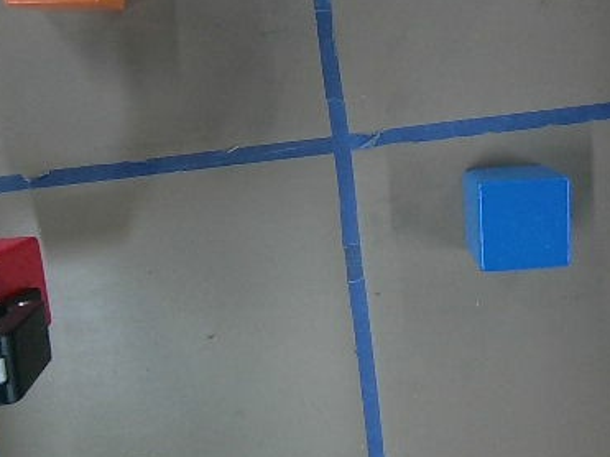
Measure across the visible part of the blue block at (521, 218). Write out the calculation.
Actual span ≈ 5.6 cm
Endpoints: (466, 218), (569, 218)
Span in the image = 569 - 466 = 103 px
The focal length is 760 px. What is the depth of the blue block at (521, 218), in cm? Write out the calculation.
Distance = focal length * actual span / span in the image = 760 * 5.6 / 103 = 41.3 cm
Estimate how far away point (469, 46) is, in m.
0.440
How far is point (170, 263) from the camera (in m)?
0.465
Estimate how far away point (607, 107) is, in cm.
44.6
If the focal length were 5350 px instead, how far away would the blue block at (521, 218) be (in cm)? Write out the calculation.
Distance = focal length * actual span / span in the image = 5350 * 5.6 / 103 = 290.9 cm
